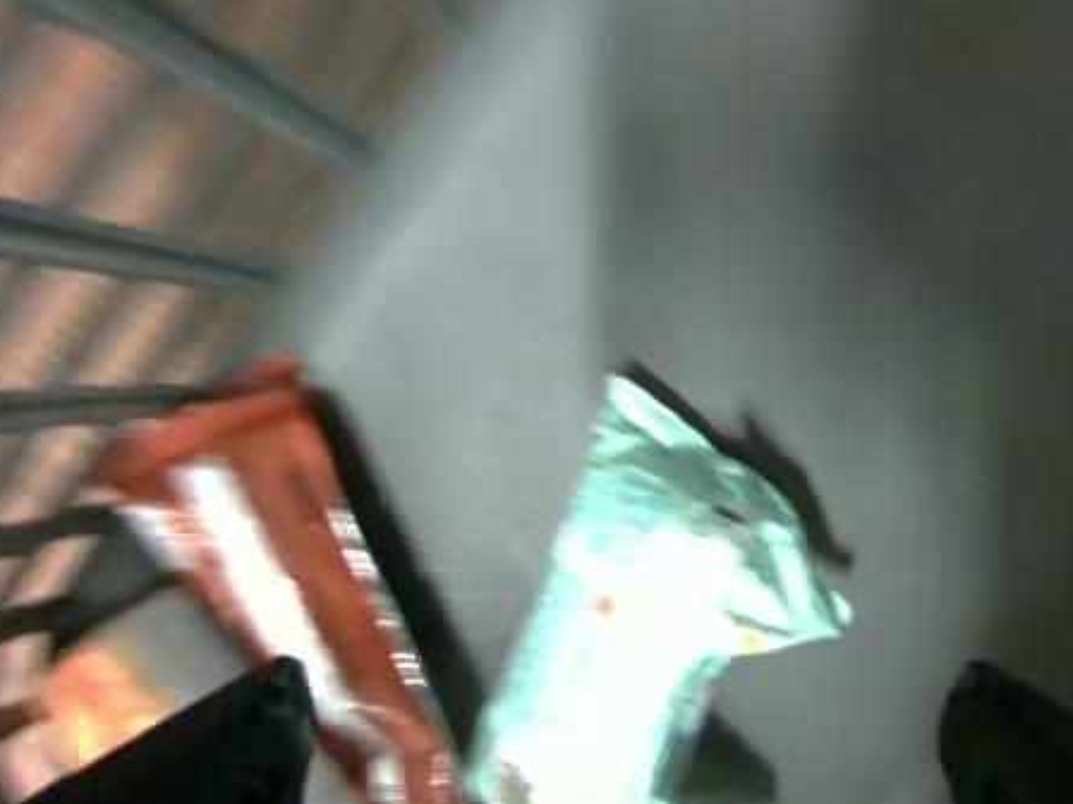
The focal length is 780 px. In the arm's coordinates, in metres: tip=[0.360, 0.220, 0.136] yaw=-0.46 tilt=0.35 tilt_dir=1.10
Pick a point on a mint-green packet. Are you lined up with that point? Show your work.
Mint-green packet: pixel (652, 632)
Where the gripper would land: (616, 516)
Offset right in the image: about 0.008 m
Offset up in the image: about -0.017 m
Image right, in the arm's axes = (cos(yaw), sin(yaw)) = (cos(-0.46), sin(-0.46)) = (0.896, -0.444)
Image up, in the arm's axes = (-sin(yaw), cos(yaw)) = (0.444, 0.896)
Move = offset right * image right + offset up * image up = 0.008 * (0.896, -0.444) + (-0.017) * (0.444, 0.896) = (0.000, -0.019) m
Goal = tip + move = (0.360, 0.220) + (0.000, -0.019) = (0.360, 0.201) m
Length of the move = sqrt(0.000^2 + (-0.019)^2) = 0.019 m
Lined up (within 0.02 m)? 0.019 < 0.02, so yes
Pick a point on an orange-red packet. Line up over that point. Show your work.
Orange-red packet: pixel (293, 594)
Where the gripper would land: (616, 516)
Offset right in the image: about -0.076 m
Offset up in the image: about -0.015 m
Image right, in the arm's axes = (cos(yaw), sin(yaw)) = (cos(-0.46), sin(-0.46)) = (0.896, -0.444)
Image up, in the arm's axes = (-sin(yaw), cos(yaw)) = (0.444, 0.896)
Move = offset right * image right + offset up * image up = -0.076 * (0.896, -0.444) + (-0.015) * (0.444, 0.896) = (-0.075, 0.020) m
Goal = tip + move = (0.360, 0.220) + (-0.075, 0.020) = (0.285, 0.240) m
Length of the move = sqrt((-0.075)^2 + 0.020^2) = 0.078 m
Already lined up (within 0.02 m)? 0.078 >= 0.02, so no
